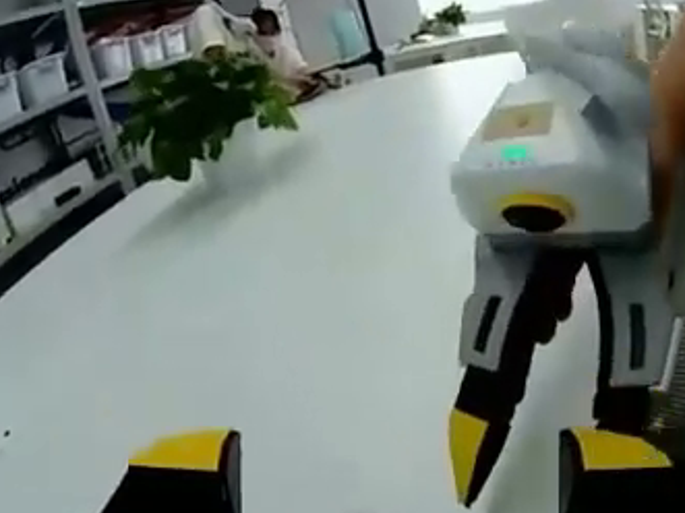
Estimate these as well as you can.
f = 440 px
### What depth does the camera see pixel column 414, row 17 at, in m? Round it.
About 4.80 m

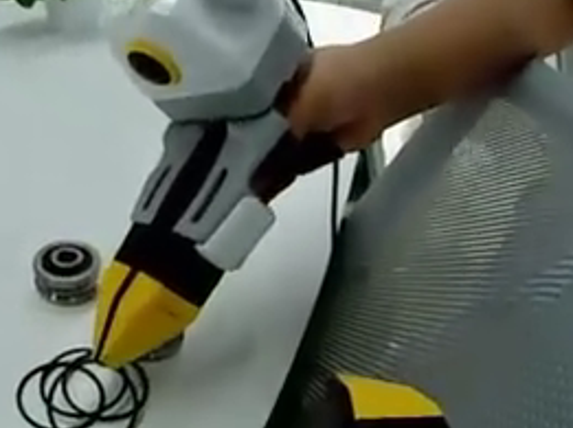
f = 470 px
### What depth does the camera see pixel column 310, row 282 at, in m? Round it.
About 0.32 m

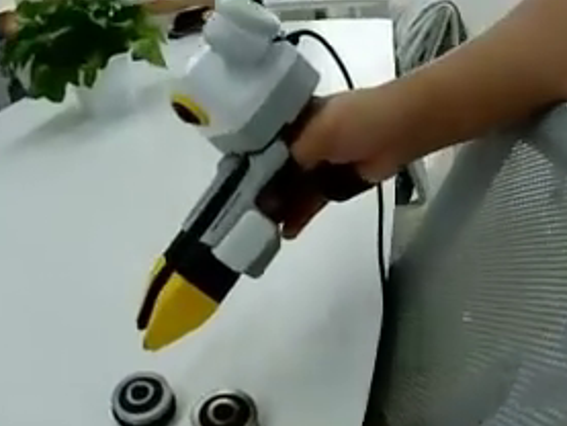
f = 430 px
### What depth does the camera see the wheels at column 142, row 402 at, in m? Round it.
About 0.25 m

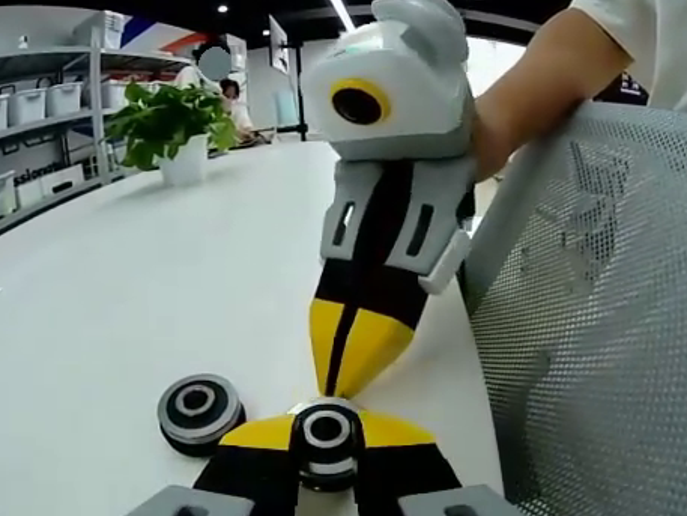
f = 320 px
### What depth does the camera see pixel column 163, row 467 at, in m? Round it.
About 0.11 m

